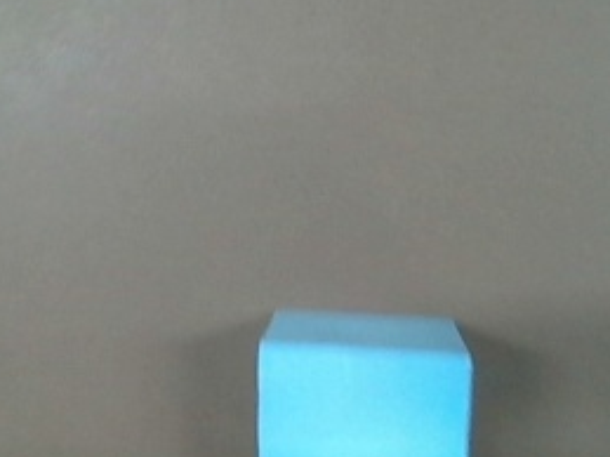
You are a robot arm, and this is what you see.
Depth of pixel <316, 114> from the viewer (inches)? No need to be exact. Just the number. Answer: 13
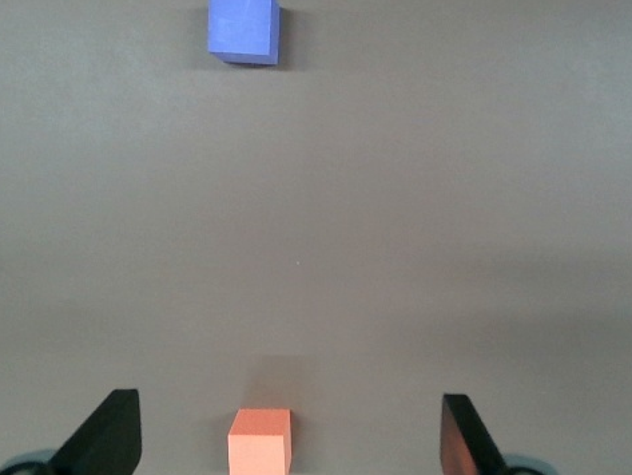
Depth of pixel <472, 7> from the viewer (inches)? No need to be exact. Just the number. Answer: 20
